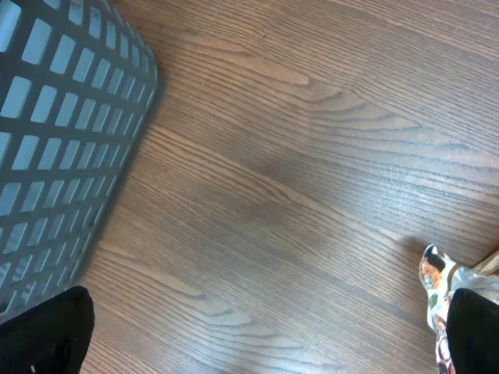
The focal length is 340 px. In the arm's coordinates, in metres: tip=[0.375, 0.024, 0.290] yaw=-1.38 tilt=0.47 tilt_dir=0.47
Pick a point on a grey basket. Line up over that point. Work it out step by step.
Grey basket: pixel (49, 86)
Going straight down, the gripper lands at: (300, 216)
Error right in the image ≈ -0.172 m
Error up in the image ≈ 0.104 m
Image right, in the arm's axes = (cos(yaw), sin(yaw)) = (cos(-1.38), sin(-1.38)) = (0.190, -0.982)
Image up, in the arm's axes = (-sin(yaw), cos(yaw)) = (0.982, 0.190)
Move = error right × image right + error up × image up = -0.172 × (0.190, -0.982) + 0.104 × (0.982, 0.190) = (0.069, 0.189) m
New position = tip + move = (0.375, 0.024) + (0.069, 0.189) = (0.444, 0.213) m
Length of the move = √(0.069² + 0.189²) = 0.201 m
Already lined up (within 0.02 m)? 0.201 ≥ 0.02, so no
